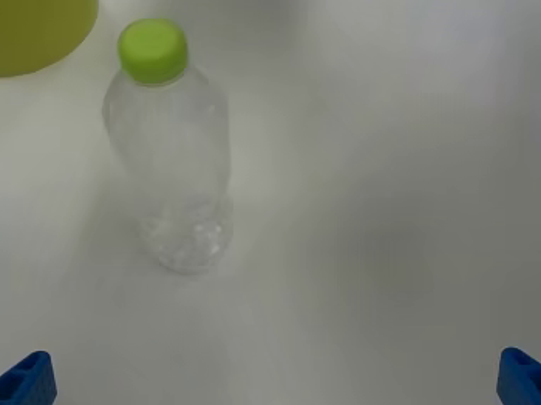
If a level laser beam moves downward across the image from its top, which of the lime-green cap @ [147, 53] or the bottle @ [173, 135] does it cross first? Answer: the lime-green cap
If a crop mistakenly cut the lime-green cap @ [147, 53] out of the photo, which half was removed, right or left? Answer: left
Using screen coordinates where y increases downward, is the dy needed to move a cursor from the bottle @ [173, 135] to the lime-green cap @ [147, 53] positive or negative? Answer: negative
